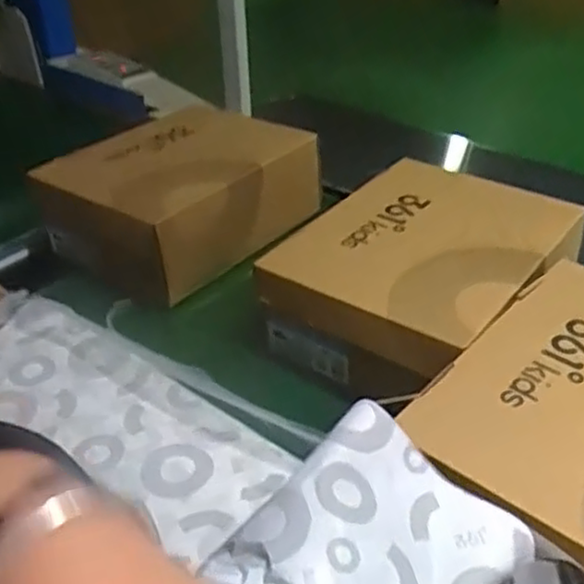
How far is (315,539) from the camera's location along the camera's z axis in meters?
0.355

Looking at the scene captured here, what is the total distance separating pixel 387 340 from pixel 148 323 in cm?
31.1

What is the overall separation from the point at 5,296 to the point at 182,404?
7.14 inches

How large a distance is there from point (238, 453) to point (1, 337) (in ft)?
0.747

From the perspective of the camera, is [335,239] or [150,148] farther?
[150,148]

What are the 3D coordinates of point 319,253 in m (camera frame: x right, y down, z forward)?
(0.028, -0.039, 0.721)

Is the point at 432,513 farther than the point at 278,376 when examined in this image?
No

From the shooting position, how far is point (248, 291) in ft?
2.735

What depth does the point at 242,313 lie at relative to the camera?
820 mm

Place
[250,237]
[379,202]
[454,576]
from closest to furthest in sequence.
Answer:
[454,576]
[379,202]
[250,237]

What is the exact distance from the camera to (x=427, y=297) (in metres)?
0.669

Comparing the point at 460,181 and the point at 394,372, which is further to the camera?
the point at 460,181

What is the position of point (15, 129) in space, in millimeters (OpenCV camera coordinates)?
(-465, -273, 1232)

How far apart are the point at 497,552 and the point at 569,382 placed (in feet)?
0.716

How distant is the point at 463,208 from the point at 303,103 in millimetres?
486

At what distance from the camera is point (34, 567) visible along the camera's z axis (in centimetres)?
17.5

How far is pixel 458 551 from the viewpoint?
1.254 ft

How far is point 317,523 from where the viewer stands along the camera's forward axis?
362 millimetres

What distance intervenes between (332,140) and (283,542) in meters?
0.961

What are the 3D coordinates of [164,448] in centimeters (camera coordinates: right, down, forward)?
(-8.8, 10.9, 50.6)

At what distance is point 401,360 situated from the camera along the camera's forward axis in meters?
0.665

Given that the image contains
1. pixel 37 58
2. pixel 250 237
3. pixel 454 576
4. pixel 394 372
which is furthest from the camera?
pixel 37 58

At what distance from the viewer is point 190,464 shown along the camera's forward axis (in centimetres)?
49.8
